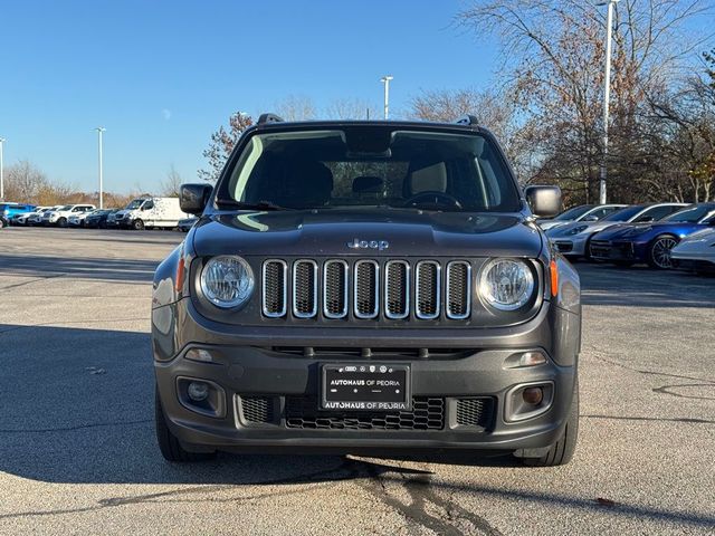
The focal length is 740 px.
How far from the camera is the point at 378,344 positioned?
321 centimetres

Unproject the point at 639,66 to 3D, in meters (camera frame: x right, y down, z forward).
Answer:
(12.50, -8.93, 32.94)

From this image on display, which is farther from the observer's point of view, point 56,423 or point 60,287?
point 60,287

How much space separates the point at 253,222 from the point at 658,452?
264 cm

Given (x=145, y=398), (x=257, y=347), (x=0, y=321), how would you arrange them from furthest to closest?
(x=0, y=321)
(x=145, y=398)
(x=257, y=347)

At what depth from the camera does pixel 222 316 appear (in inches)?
130

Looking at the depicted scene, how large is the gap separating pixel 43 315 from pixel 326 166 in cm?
630

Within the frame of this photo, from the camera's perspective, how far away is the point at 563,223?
20.7 m

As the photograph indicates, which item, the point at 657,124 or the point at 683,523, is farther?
the point at 657,124

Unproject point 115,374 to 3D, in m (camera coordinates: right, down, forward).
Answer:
(-2.01, 0.89, 6.17)

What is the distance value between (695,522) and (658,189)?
27.5 meters

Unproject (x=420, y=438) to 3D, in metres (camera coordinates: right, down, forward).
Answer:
(0.28, 0.75, 3.27)

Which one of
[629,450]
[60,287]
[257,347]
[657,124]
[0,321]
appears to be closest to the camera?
[257,347]

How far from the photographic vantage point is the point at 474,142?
4.95 m

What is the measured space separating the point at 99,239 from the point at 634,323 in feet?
85.5

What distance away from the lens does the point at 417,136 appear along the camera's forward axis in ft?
16.3

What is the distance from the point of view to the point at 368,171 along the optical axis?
4746 millimetres

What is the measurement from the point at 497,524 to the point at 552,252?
4.23ft

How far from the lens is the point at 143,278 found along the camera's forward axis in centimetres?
1457

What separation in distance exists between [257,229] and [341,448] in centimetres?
112

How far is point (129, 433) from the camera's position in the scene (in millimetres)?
4543

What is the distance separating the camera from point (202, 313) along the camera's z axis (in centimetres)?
333
